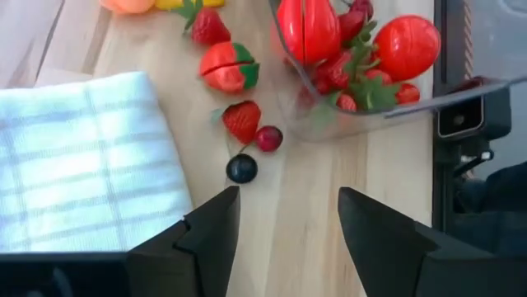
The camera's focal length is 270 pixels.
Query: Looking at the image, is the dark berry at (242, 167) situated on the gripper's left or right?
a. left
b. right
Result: a. left
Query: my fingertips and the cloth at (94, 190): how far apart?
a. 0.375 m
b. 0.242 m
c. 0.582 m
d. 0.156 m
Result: d. 0.156 m
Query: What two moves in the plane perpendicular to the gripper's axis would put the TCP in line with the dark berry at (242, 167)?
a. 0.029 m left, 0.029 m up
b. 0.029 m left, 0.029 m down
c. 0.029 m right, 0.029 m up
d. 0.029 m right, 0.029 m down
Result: b. 0.029 m left, 0.029 m down
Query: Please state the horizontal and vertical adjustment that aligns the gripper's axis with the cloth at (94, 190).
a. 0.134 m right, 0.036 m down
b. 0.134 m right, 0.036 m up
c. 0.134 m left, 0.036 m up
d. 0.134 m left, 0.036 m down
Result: d. 0.134 m left, 0.036 m down
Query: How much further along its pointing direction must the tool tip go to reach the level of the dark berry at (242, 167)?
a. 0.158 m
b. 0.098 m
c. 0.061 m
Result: b. 0.098 m
